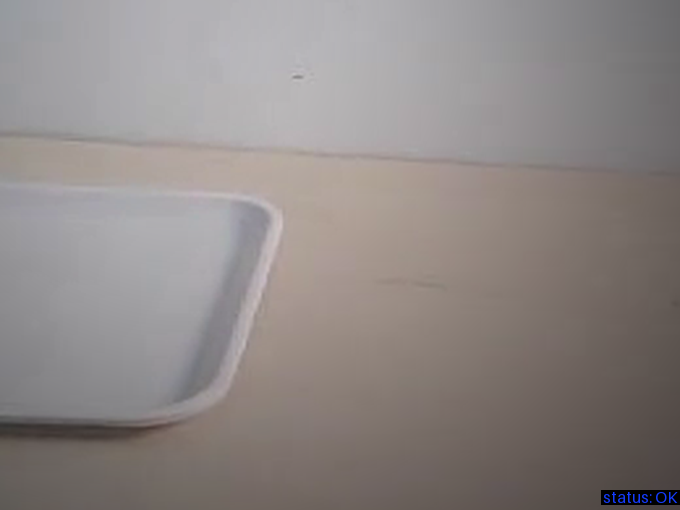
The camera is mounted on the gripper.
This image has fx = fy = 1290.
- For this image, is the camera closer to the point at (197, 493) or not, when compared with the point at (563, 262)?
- Yes
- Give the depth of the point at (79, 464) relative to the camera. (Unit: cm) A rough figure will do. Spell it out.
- Forty-seven centimetres
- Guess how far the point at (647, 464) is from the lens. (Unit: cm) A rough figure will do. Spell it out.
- Forty-six centimetres
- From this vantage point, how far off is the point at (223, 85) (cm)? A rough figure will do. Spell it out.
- Sixty-nine centimetres
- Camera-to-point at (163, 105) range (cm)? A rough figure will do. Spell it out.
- Seventy-one centimetres
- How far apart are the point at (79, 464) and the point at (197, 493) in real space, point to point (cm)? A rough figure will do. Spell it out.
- Five centimetres
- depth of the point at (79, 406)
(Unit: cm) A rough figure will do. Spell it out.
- Fifty centimetres
